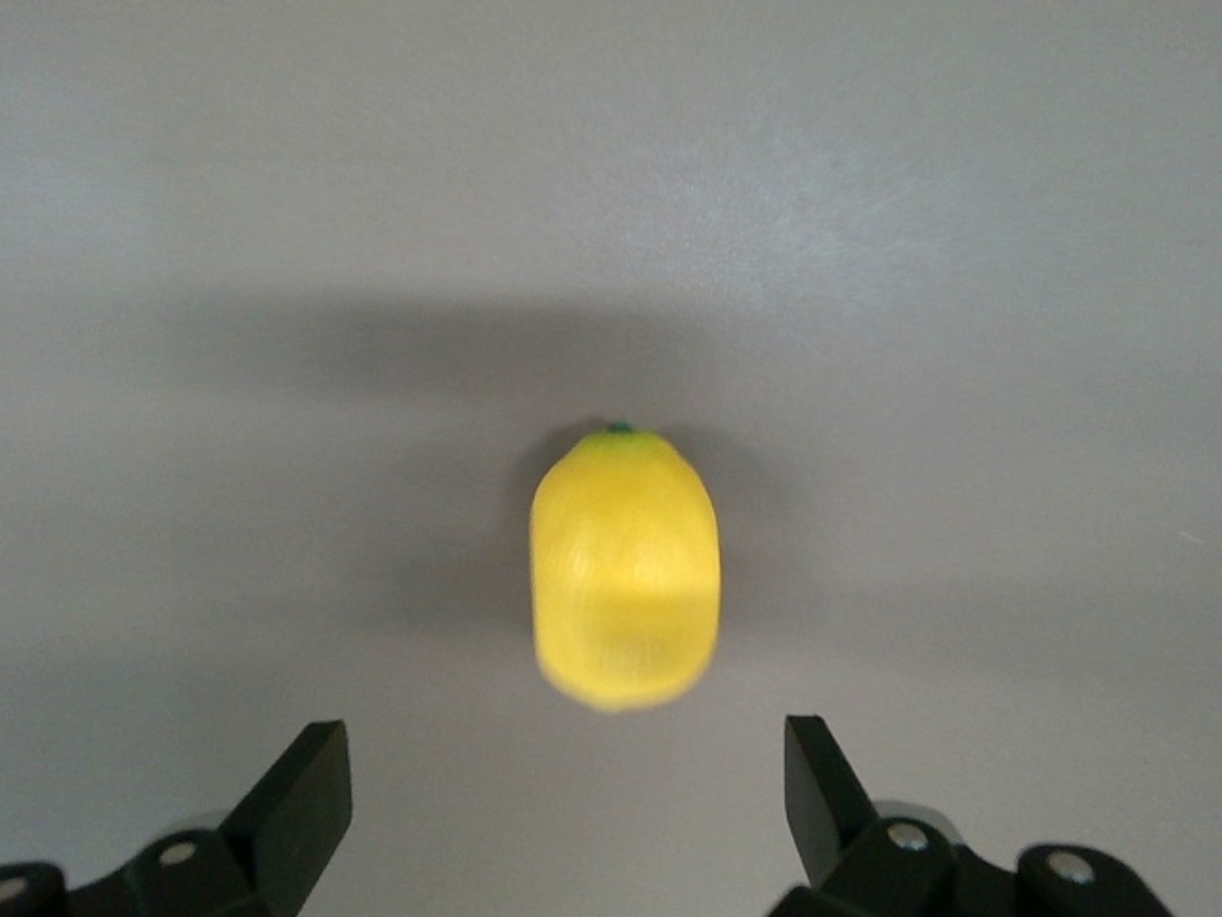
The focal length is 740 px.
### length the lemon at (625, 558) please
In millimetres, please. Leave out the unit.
87

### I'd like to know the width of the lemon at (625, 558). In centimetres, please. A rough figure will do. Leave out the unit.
6

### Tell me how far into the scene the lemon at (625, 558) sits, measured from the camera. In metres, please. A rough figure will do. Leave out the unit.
0.21

